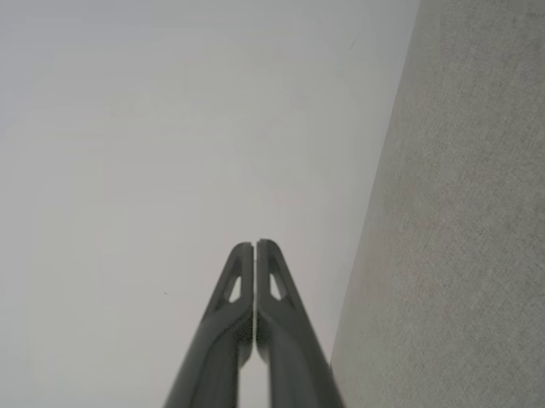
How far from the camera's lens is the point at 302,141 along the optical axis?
0.598 metres

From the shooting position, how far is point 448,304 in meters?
0.266

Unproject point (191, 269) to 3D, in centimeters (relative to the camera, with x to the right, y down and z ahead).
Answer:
(-15.0, 12.1, 68.8)

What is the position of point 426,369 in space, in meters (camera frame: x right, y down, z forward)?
(0.115, 0.125, 0.294)

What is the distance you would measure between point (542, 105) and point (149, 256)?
0.607m

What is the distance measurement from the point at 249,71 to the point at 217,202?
222 mm

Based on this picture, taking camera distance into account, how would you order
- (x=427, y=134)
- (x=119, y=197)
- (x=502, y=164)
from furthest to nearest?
(x=119, y=197), (x=427, y=134), (x=502, y=164)

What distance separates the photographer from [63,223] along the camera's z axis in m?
0.603

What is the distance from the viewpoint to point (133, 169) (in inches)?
22.79

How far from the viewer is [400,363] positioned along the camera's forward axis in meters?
0.339

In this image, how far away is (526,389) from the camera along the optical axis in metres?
0.199

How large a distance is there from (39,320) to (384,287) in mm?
658

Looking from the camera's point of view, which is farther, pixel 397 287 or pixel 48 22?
pixel 48 22

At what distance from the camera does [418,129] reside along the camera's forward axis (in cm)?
32.6

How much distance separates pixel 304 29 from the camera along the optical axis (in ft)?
1.684

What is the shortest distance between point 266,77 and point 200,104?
0.344 ft

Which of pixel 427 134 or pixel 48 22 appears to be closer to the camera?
pixel 427 134

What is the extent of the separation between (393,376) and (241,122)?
0.390m

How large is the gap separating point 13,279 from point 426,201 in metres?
0.699

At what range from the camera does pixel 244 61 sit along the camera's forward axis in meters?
0.526

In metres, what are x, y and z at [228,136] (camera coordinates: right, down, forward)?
(-0.070, -0.106, 0.578)

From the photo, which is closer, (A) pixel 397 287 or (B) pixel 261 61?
(A) pixel 397 287

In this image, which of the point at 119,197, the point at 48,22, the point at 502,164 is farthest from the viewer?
the point at 119,197
